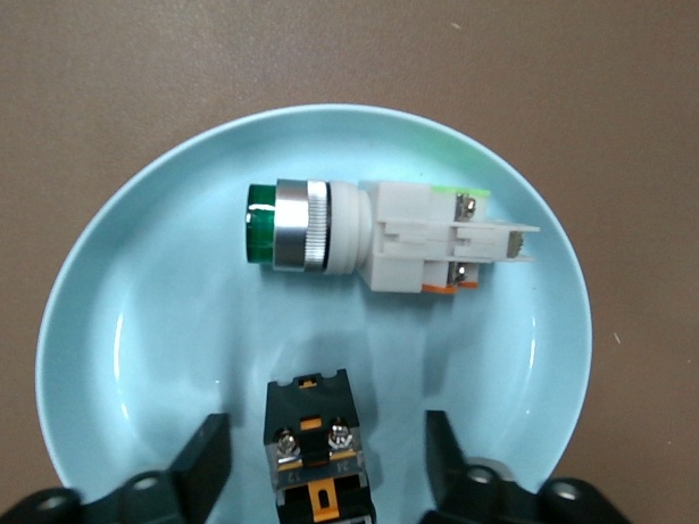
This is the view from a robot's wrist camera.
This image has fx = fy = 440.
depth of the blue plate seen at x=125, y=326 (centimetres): 14.4
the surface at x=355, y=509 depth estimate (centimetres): 13.4
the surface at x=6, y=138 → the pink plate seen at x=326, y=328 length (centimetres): not in view
